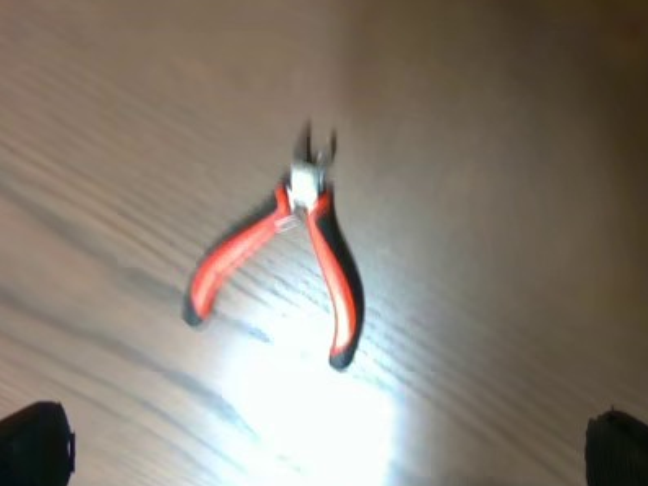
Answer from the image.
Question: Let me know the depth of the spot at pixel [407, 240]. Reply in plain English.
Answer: Seen from the camera, the spot at pixel [407, 240] lies at a depth of 24 cm.

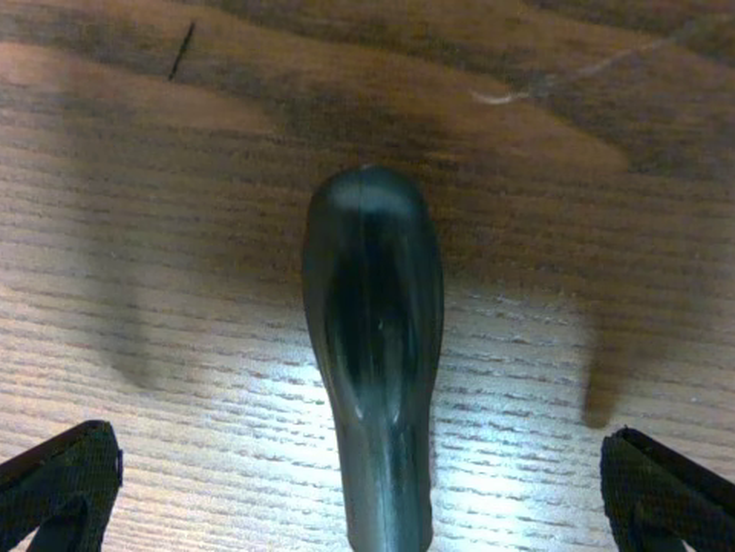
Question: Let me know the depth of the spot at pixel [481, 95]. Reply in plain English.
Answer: Seen from the camera, the spot at pixel [481, 95] lies at a depth of 8 cm.

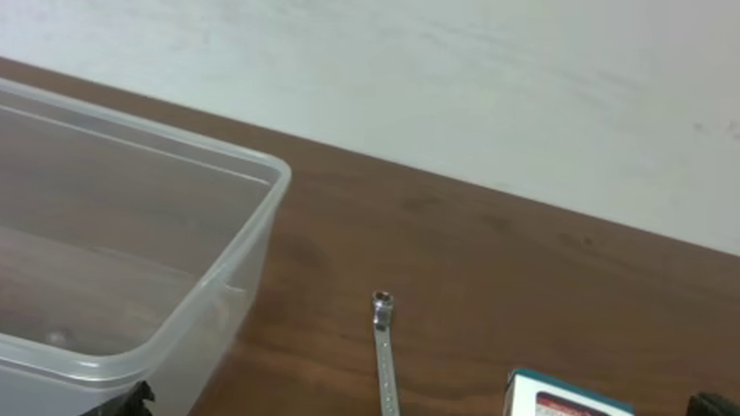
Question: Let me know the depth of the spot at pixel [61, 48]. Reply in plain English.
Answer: Seen from the camera, the spot at pixel [61, 48] lies at a depth of 60 cm.

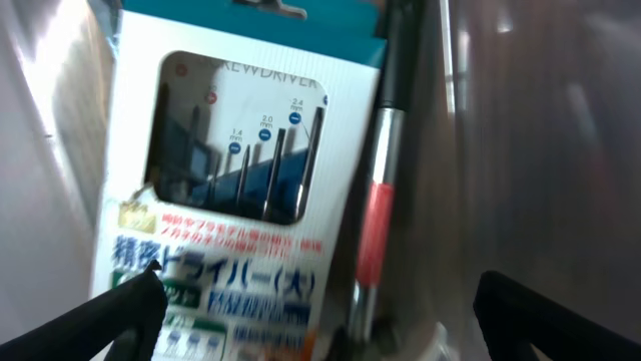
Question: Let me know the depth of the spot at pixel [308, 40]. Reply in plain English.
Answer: Seen from the camera, the spot at pixel [308, 40] lies at a depth of 10 cm.

